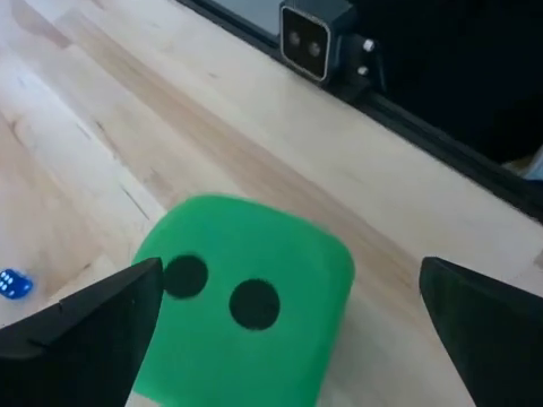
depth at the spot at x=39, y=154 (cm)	27.1
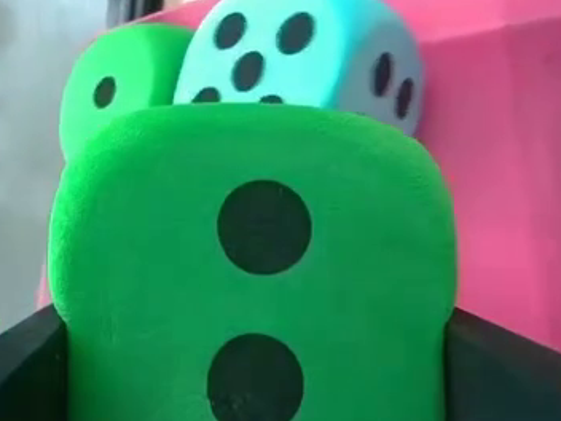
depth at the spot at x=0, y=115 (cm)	218.5
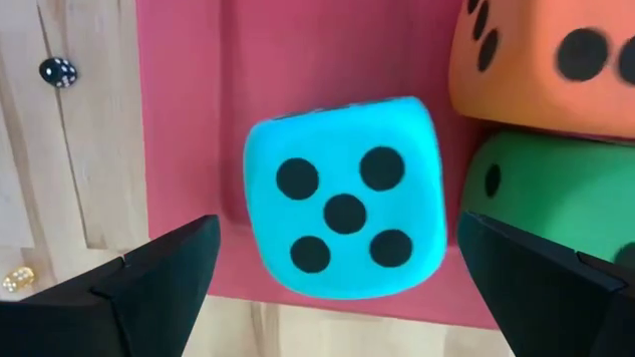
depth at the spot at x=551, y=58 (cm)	10.9
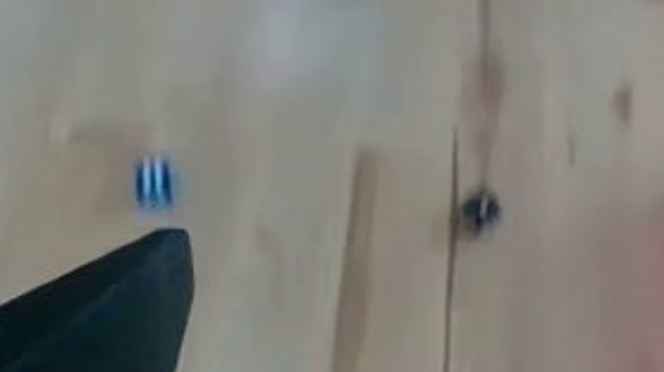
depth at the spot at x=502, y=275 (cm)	32.6
